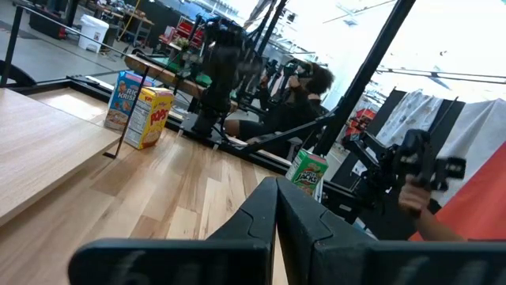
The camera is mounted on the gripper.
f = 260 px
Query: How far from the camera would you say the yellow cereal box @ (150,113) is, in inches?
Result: roughly 20.7 inches
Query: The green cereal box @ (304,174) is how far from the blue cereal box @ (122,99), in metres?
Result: roughly 0.472 metres
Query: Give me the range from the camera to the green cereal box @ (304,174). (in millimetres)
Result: roughly 676 millimetres
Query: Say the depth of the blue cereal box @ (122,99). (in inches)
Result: roughly 21.8 inches
